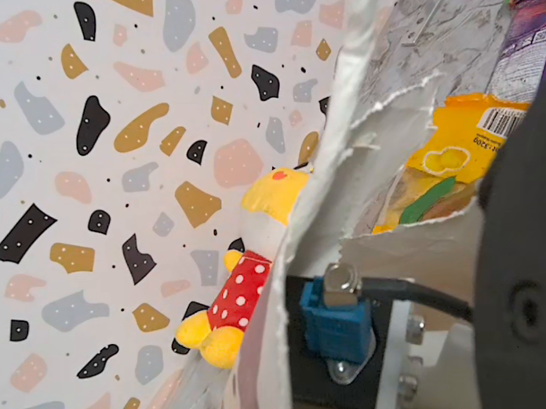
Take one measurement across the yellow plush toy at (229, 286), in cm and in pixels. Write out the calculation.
Actual size ≈ 16.6 cm
Edge pixels: (202, 355), (276, 170)
Size in pixels = √((276 − 202)² + (355 − 170)²) = 199 px
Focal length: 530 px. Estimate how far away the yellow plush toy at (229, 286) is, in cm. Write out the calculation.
Depth = focal length × actual size ÷ size in pixels = 530 × 16.6 ÷ 199 = 44.2 cm
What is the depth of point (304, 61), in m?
0.623
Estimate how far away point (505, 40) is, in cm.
48.0
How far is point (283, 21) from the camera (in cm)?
59.7
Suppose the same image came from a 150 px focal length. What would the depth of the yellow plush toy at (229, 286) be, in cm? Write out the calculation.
Depth = focal length × actual size ÷ size in pixels = 150 × 16.6 ÷ 199 = 12.5 cm
